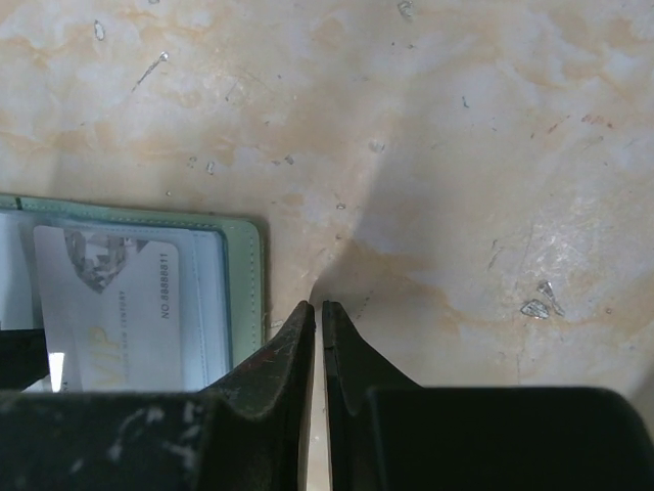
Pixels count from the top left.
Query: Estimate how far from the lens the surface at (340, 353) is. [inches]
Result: 3.9in.
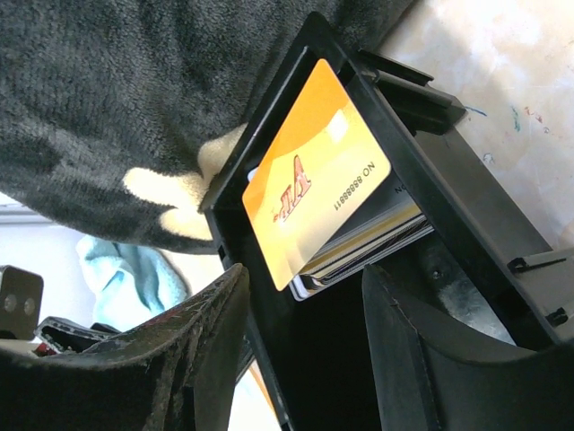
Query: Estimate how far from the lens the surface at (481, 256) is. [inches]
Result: 3.7in.
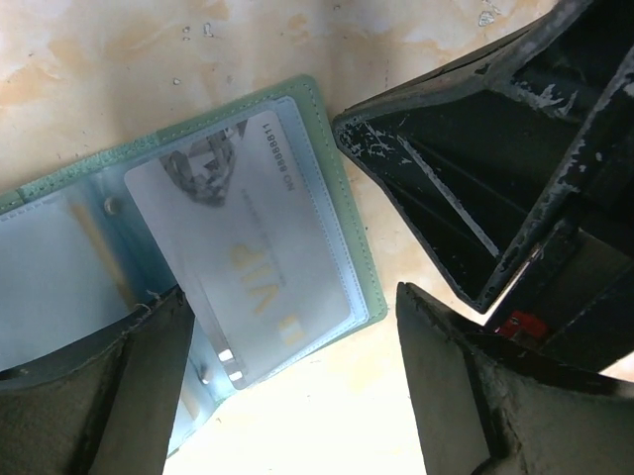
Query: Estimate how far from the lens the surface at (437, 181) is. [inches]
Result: 4.6in.
